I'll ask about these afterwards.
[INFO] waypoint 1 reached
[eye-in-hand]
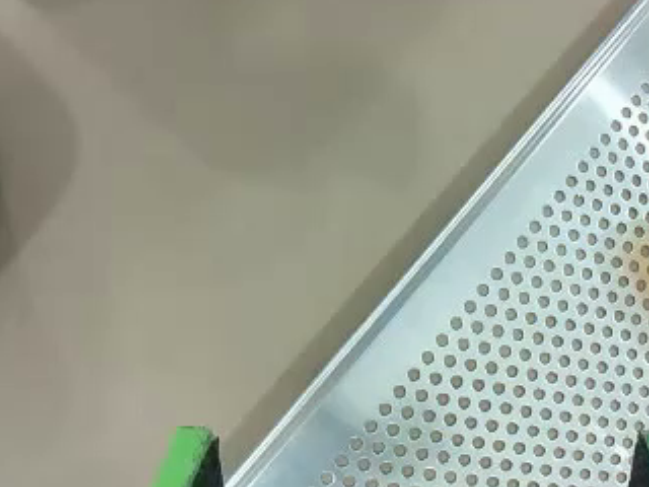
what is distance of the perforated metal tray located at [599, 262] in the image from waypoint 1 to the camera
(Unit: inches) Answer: about 10.7in
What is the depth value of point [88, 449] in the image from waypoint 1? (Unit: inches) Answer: about 10.0in
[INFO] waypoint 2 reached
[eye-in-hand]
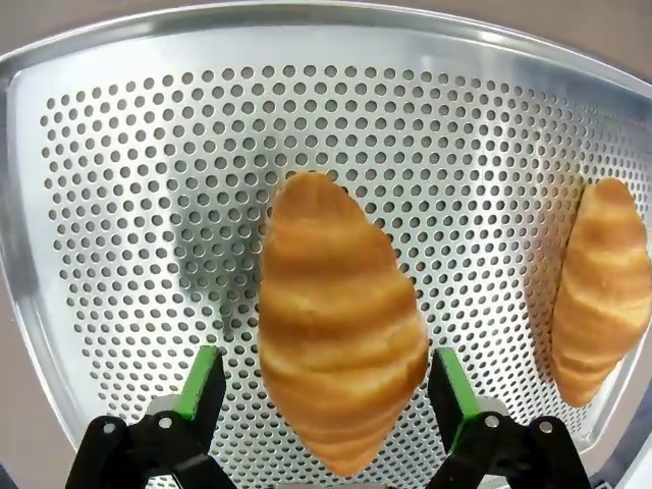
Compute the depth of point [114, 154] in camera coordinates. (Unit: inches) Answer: about 5.1in
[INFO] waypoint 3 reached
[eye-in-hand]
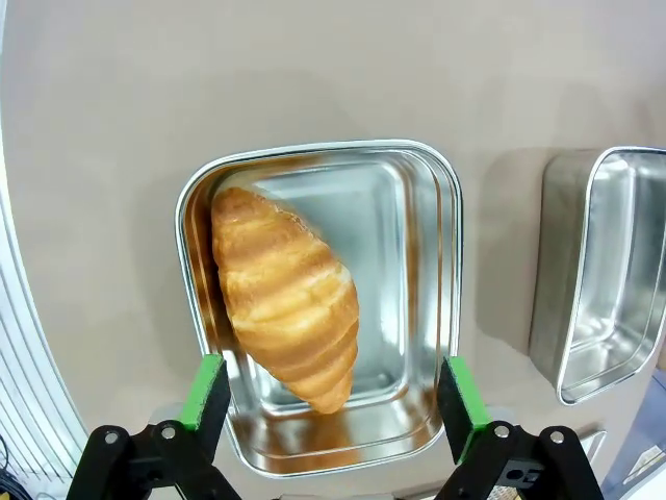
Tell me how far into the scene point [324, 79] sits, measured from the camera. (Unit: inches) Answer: about 7.6in
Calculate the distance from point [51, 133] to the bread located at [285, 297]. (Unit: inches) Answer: about 7.0in
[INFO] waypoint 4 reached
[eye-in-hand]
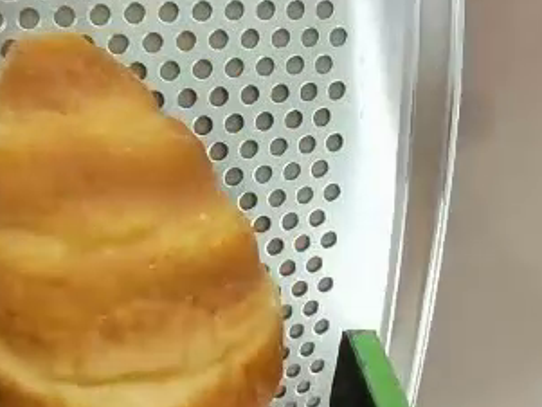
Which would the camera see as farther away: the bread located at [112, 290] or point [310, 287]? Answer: point [310, 287]
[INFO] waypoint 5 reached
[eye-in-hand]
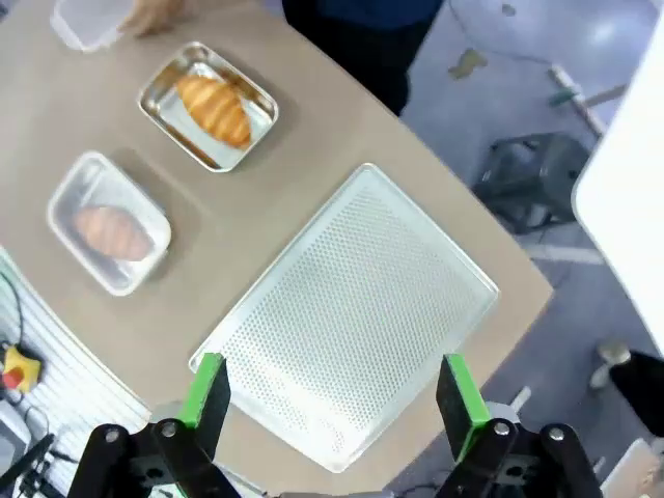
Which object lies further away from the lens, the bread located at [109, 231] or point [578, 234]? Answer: point [578, 234]
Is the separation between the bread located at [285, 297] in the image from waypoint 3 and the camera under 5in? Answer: no
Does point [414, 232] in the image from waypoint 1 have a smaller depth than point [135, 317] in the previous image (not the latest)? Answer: no
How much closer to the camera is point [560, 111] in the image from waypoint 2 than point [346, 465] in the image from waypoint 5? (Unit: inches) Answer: 15.8in
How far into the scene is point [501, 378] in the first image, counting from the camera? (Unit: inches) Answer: about 10.4in
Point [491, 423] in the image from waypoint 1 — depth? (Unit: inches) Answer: about 10.3in
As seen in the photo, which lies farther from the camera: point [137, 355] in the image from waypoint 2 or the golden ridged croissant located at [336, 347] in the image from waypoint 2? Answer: point [137, 355] in the image from waypoint 2
